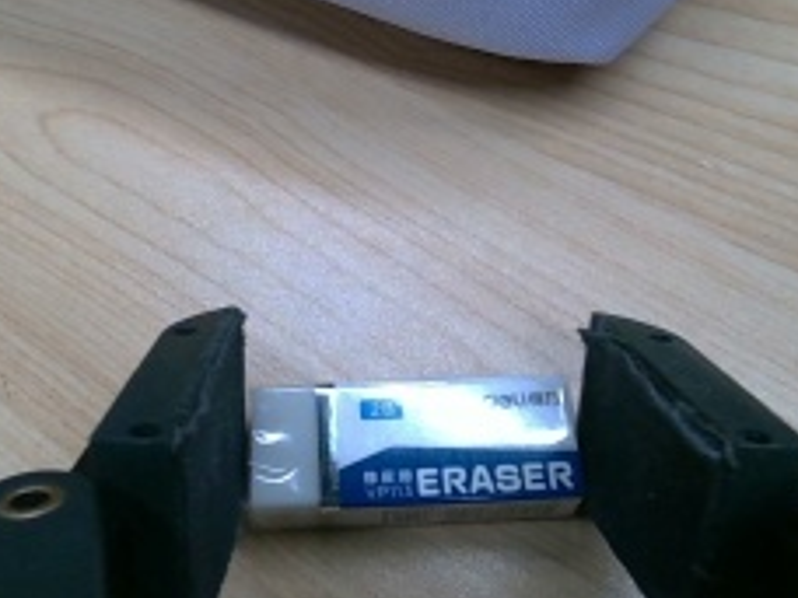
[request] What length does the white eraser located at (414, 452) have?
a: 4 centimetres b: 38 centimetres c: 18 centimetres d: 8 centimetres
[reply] a: 4 centimetres
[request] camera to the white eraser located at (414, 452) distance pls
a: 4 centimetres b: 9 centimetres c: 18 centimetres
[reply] b: 9 centimetres
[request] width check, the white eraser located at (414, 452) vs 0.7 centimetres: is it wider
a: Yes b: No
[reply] a: Yes
